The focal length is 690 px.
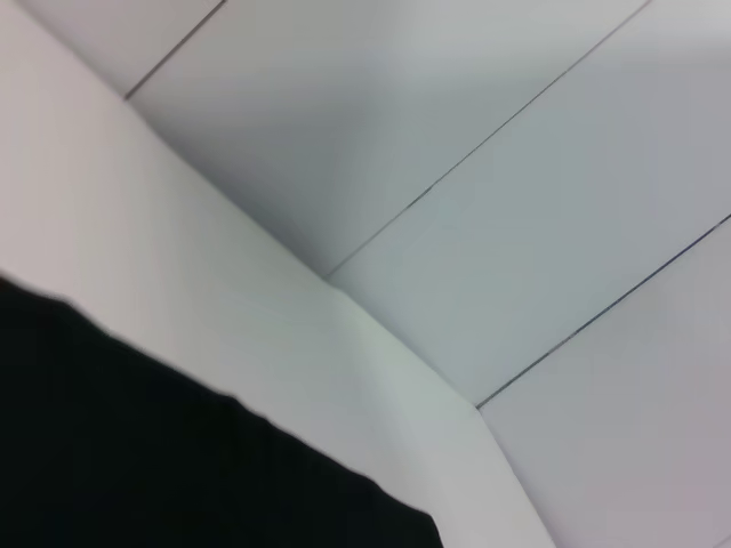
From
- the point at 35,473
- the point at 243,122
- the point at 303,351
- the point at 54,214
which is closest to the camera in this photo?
the point at 35,473

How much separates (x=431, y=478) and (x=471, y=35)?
21.10 inches

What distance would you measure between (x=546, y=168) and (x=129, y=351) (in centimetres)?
69.9

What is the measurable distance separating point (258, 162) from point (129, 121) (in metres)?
0.177

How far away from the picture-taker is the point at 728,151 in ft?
3.288

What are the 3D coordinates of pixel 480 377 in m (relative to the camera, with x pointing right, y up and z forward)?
(0.199, -0.162, 1.130)

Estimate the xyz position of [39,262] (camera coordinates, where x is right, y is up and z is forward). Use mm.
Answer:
(-200, 10, 441)

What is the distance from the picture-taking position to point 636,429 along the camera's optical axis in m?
0.980

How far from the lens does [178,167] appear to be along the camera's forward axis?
0.800 metres

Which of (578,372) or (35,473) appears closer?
(35,473)

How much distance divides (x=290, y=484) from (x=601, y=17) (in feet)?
2.361

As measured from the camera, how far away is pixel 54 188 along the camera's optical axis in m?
0.521

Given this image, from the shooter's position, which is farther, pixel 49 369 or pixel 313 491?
pixel 313 491

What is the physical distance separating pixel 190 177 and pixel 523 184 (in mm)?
463

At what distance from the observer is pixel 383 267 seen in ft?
3.299

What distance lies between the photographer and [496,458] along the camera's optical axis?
1041mm

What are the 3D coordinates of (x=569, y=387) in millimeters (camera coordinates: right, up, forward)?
(326, -170, 1079)

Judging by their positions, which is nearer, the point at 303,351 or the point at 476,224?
the point at 303,351

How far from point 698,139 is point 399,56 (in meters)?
0.454

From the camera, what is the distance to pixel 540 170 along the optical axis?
0.980 meters

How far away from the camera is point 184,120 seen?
0.854 metres

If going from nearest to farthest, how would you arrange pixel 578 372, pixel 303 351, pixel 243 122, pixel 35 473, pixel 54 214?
pixel 35 473 → pixel 54 214 → pixel 303 351 → pixel 243 122 → pixel 578 372

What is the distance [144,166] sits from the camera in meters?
0.710
